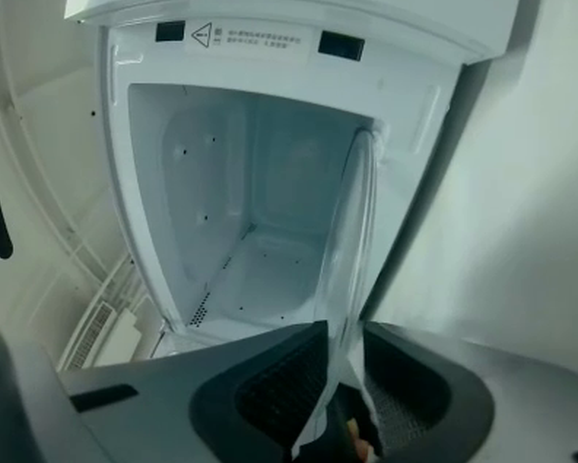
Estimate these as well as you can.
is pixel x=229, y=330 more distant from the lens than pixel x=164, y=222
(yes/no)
yes

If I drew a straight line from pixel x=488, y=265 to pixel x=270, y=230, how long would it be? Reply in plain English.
Close to 42.2 centimetres.

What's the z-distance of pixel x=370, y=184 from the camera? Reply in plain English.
Estimated at 13.2 centimetres.

